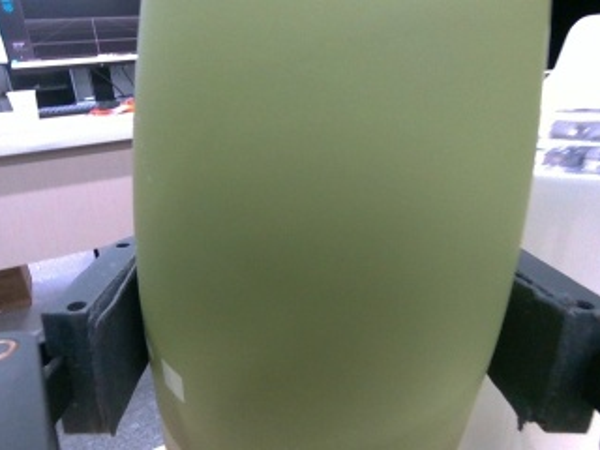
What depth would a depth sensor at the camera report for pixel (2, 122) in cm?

122 centimeters.

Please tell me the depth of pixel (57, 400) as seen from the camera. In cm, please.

6 centimeters.

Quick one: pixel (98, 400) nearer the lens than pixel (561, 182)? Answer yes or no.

Yes.

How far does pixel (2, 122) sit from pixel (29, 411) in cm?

152 centimeters.

